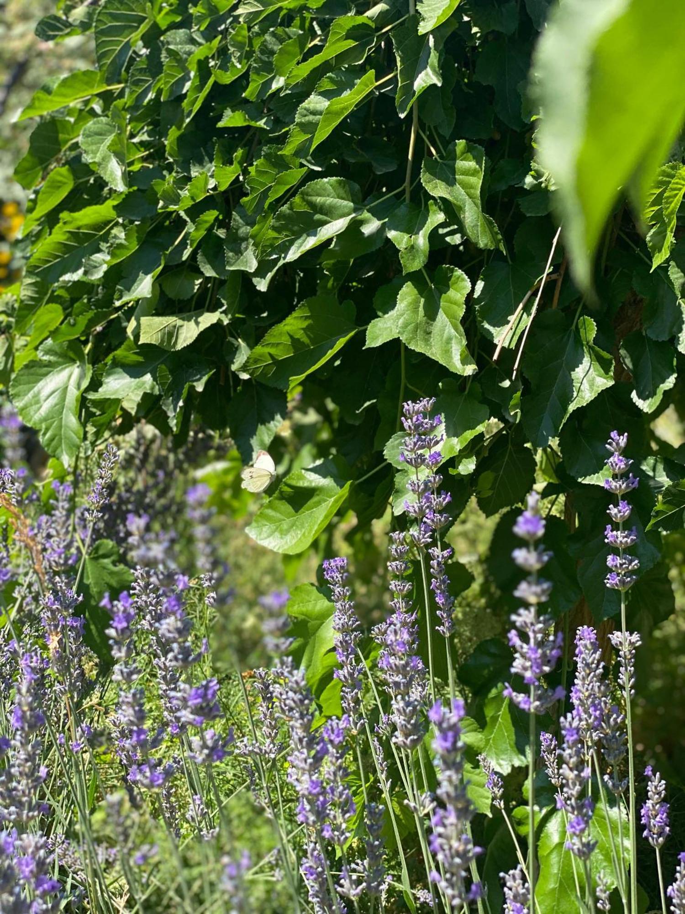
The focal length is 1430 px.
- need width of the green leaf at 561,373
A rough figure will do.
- Around 69 mm
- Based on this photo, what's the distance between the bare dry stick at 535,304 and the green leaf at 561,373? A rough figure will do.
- Around 57 mm
